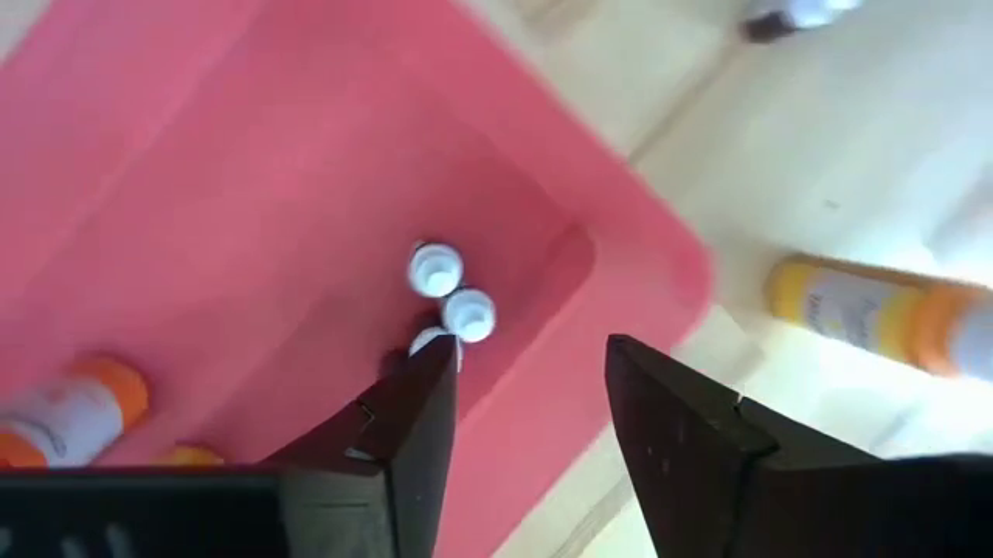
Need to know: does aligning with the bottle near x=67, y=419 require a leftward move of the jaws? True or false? true
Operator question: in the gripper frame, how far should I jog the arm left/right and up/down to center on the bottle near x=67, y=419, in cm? 15.0 cm left, then 4.4 cm down.
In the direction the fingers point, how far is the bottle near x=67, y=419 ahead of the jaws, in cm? 3.9 cm forward.
